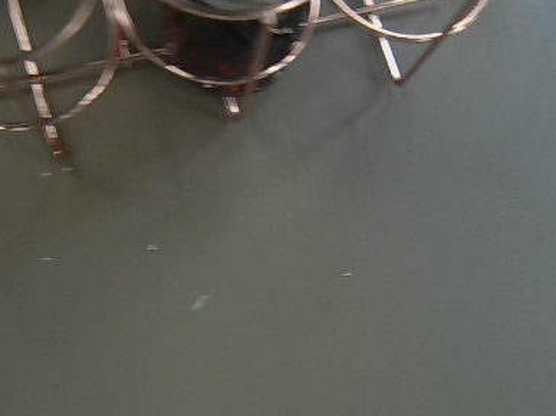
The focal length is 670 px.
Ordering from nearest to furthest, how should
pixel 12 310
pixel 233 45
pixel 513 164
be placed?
pixel 233 45 → pixel 12 310 → pixel 513 164

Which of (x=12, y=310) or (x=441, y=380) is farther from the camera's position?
(x=441, y=380)

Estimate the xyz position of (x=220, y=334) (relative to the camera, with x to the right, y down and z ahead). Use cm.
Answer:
(-2.8, 6.2, 32.3)

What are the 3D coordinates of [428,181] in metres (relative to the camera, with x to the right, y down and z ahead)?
(0.080, -0.014, 0.356)

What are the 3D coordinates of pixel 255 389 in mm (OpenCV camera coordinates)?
(-11, 88, 321)

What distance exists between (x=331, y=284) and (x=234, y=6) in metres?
0.15

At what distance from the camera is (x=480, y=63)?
374 mm

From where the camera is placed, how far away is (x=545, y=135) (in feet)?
1.22

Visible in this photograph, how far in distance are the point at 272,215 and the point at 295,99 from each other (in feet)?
0.21

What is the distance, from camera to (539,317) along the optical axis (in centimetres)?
35.1

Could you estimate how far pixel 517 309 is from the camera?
1.149 feet

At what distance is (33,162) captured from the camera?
32.4cm

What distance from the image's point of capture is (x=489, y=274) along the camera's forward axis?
1.153ft

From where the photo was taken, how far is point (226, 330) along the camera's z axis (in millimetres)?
324

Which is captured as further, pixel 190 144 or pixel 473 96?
pixel 473 96

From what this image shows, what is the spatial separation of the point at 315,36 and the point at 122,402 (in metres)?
0.21

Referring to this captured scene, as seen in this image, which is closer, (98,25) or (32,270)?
(32,270)

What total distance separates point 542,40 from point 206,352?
0.25m

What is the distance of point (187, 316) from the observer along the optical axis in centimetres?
32.2

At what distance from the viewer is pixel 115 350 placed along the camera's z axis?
0.31 metres

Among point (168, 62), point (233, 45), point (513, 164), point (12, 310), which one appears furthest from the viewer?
point (513, 164)

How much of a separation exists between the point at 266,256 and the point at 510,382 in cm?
14.2

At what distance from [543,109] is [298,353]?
0.630 ft
